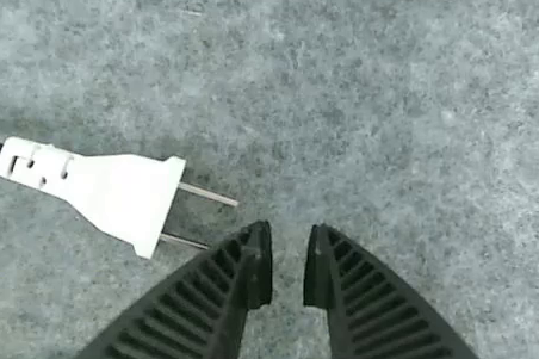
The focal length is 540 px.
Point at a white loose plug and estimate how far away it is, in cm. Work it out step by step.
Position in the image: (100, 187)
Edges: (3, 148), (168, 210)
Size in pixels = sqrt((168 - 3)^2 + (210 - 148)^2) = 176 px
Physical size ≈ 3.8 cm
Distance from the camera = focal length * physical size / size in pixels = 540 * 3.8 / 176 = 11.7 cm
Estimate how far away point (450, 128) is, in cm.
14.4
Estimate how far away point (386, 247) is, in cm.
14.0
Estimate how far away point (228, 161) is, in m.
0.138
